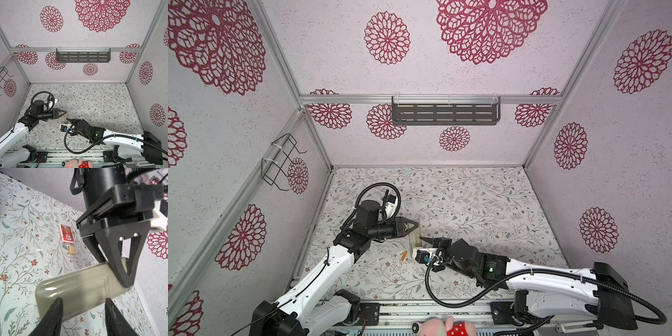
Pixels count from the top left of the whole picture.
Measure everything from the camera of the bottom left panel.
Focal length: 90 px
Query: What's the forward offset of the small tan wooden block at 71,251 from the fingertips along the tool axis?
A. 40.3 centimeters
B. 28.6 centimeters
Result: B. 28.6 centimeters
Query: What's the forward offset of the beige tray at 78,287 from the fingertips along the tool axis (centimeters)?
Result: 1.4 centimeters.
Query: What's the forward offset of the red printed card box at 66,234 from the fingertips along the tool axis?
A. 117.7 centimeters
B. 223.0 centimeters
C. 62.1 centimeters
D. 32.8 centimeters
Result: D. 32.8 centimeters
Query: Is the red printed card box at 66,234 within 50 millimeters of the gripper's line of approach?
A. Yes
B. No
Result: B. No
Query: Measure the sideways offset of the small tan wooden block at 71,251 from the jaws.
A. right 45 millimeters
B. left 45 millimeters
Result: B. left 45 millimeters
